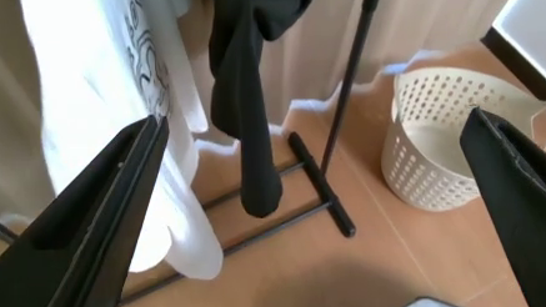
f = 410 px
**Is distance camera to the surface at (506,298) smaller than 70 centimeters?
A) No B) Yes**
A

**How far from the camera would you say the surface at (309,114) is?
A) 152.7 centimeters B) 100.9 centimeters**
A

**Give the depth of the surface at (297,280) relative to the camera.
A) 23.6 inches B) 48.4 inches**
B

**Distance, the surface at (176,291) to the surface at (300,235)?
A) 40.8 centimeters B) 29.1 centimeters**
A

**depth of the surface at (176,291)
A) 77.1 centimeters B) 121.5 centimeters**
B

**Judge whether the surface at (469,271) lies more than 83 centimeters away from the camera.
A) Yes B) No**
A

